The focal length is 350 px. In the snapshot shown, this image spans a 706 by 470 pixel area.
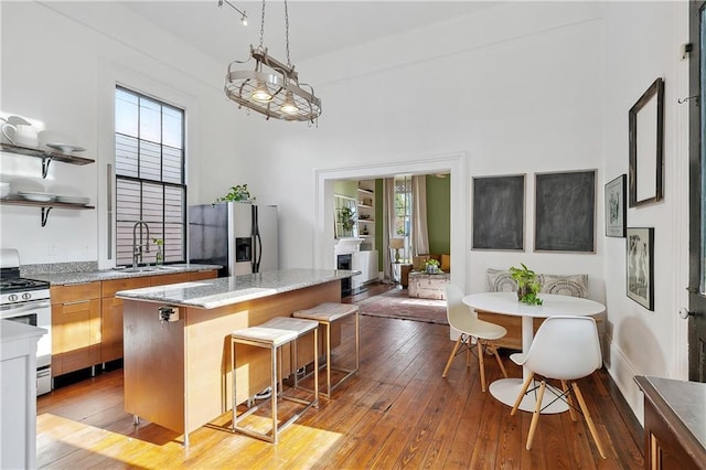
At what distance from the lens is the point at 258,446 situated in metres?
2.16

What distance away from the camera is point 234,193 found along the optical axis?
16.7 feet

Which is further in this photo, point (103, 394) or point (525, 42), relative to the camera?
point (525, 42)

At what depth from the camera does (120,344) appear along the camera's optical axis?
3428 mm

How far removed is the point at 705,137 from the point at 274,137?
17.2 feet

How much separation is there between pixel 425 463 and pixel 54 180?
417 centimetres

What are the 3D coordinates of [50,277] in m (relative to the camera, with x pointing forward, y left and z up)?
(3.20, 2.74, -0.38)

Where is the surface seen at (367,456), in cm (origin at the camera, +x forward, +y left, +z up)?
(205, -9, -129)

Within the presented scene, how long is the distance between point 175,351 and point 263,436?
77cm

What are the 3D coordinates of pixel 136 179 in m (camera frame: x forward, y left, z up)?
(4.39, 2.70, 0.69)

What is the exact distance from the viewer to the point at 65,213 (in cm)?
361

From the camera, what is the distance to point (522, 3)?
4.17 meters

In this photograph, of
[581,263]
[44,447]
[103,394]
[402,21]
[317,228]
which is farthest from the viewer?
[317,228]

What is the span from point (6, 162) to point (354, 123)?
3878 millimetres

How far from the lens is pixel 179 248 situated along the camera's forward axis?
496cm

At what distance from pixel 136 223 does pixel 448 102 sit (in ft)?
13.7

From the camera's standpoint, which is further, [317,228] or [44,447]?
[317,228]

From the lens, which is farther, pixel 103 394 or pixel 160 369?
pixel 103 394

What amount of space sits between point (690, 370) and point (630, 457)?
0.68 m

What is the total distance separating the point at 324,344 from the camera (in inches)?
137

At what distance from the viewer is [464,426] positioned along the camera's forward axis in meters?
2.38

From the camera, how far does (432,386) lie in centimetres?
300

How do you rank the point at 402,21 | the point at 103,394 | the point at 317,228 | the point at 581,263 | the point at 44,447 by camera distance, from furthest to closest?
1. the point at 317,228
2. the point at 402,21
3. the point at 581,263
4. the point at 103,394
5. the point at 44,447
